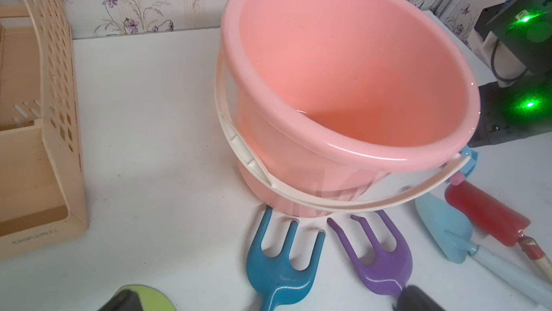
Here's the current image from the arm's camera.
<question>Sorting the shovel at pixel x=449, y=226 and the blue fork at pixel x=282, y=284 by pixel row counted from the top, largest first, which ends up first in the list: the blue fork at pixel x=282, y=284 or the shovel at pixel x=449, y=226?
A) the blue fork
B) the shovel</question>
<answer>A)</answer>
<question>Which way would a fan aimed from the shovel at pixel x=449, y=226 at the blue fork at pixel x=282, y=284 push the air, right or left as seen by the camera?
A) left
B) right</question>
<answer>A)</answer>
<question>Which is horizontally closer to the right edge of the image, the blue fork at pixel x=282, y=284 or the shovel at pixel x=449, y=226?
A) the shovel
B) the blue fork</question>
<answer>A)</answer>
